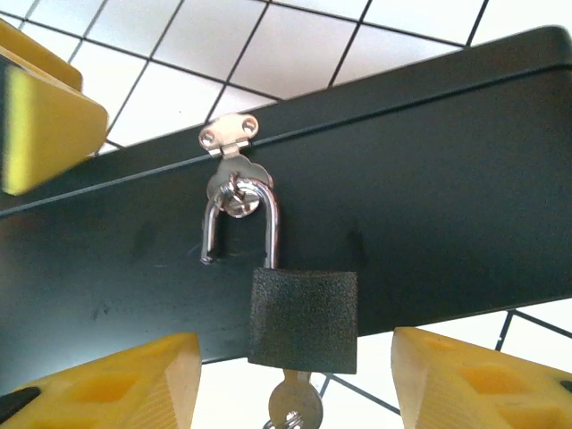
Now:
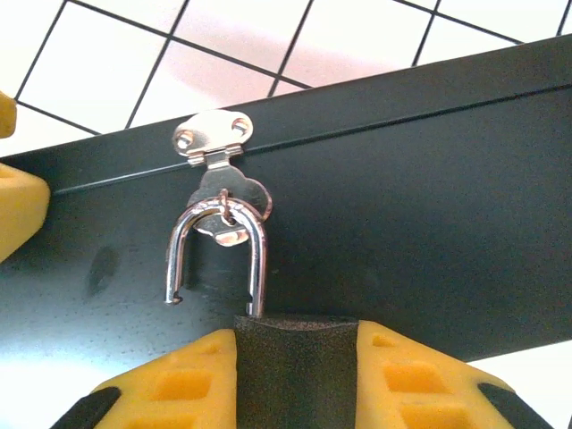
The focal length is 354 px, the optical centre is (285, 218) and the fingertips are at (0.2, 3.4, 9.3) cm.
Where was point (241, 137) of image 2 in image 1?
[250, 133]
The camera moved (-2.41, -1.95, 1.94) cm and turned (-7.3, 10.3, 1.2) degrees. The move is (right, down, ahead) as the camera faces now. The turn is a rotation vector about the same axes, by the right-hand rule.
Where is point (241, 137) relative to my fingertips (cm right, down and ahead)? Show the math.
Same point in image 1: (250, 133)
Lens distortion: small
Corrected for the turn = (250, 133) rotated by (7.3, -10.3, -1.2) degrees = (178, 81)
Parallax in x = 178 − 241 = -63 px
Pixels from centre = 178 − 285 = -107 px
Depth = (focal length × move right − pixels from centre × move ahead) ÷ parallax = (354 × (-2.41) − (-107) × 1.94) ÷ (-63) = (-853.14 − (-207.58)) ÷ (-63) = -645.56 ÷ (-63) = 10.2 cm
Right of the camera = (x − centre x) × depth ÷ focal length = (241 − 285) × 10.2 ÷ 354 = -1.3 cm
Down from the camera = (y − centre y) × depth ÷ focal length = (137 − 218) × 10.2 ÷ 354 = -2.3 cm
Offset = (right, down, depth) − fingertips = (-1.3, -2.3, 10.2) − (0.2, 3.4, 9.3) = (-1.5, -5.7, 0.9) cm
If I closed now, would that point be between the fingertips? no
